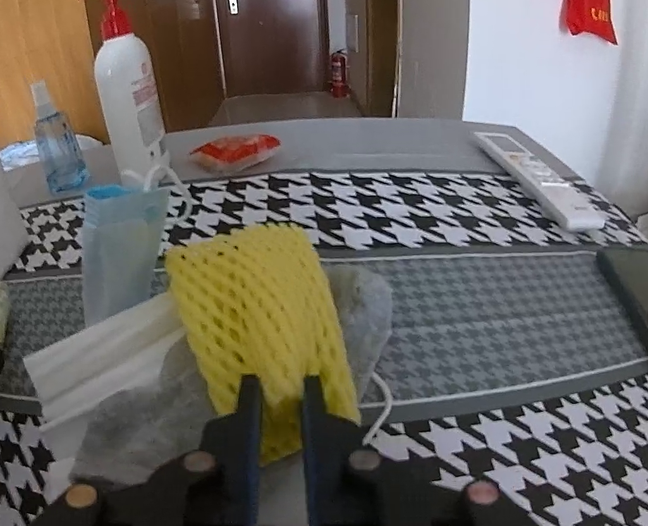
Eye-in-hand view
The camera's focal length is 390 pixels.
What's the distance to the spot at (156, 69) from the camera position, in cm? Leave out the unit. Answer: 167.3
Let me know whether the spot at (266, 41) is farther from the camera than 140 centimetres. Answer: Yes
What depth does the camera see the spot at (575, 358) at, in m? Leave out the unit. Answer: 0.178
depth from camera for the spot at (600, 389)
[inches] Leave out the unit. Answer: 6.3
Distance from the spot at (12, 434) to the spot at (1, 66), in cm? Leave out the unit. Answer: 160.1
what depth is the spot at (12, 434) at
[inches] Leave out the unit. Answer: 5.2
